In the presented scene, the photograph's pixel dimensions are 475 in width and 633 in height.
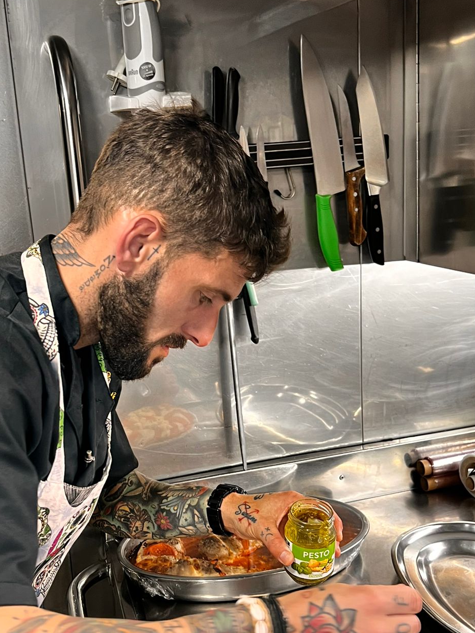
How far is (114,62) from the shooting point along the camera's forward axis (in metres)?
1.57

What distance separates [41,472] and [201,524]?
45 centimetres

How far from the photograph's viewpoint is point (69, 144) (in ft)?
4.93

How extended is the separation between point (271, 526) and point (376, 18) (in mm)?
1170

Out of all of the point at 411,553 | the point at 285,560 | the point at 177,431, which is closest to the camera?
the point at 285,560

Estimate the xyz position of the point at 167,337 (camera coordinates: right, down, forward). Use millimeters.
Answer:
(-93, 29, 991)

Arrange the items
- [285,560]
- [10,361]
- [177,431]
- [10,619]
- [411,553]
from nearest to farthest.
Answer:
1. [10,619]
2. [10,361]
3. [285,560]
4. [411,553]
5. [177,431]

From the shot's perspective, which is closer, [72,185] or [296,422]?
[72,185]

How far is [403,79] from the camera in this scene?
1.79 metres

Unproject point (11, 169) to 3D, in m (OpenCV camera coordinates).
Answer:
(-0.46, -0.30, 1.54)

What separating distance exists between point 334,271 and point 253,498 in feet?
2.24

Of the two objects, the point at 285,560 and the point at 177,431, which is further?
the point at 177,431

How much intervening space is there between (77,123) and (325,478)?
957 mm

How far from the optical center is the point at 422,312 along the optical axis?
6.22 ft

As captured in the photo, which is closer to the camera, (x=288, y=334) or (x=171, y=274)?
(x=171, y=274)

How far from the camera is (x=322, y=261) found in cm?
179

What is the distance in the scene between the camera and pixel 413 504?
5.48ft

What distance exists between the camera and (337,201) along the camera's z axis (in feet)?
5.85

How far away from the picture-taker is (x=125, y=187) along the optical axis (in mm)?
906

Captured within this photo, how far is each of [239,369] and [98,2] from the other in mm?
828

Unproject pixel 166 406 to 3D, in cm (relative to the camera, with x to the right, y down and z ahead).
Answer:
(-16, 21, 171)

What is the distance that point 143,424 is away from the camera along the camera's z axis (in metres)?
1.70

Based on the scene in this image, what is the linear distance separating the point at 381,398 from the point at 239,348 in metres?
0.41
